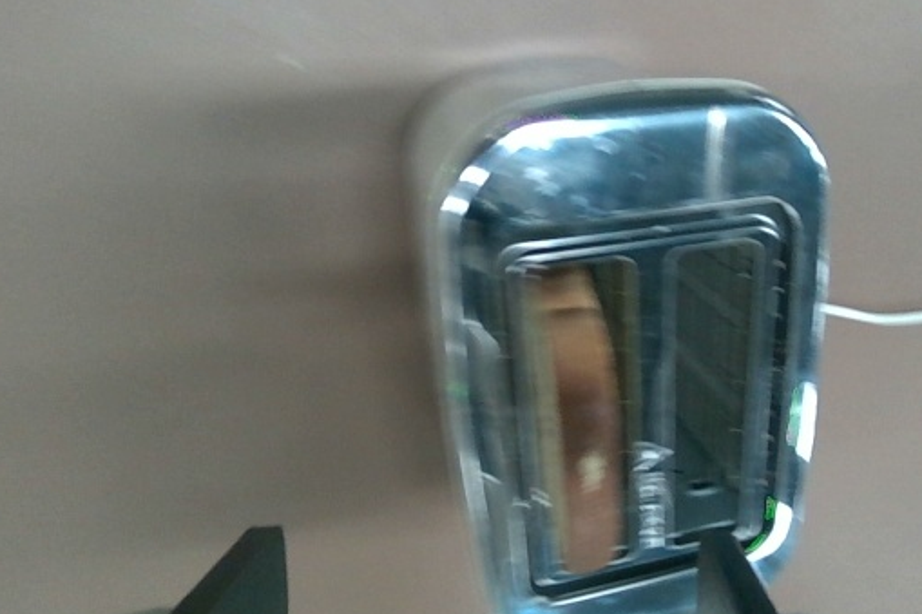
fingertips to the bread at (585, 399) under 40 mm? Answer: no
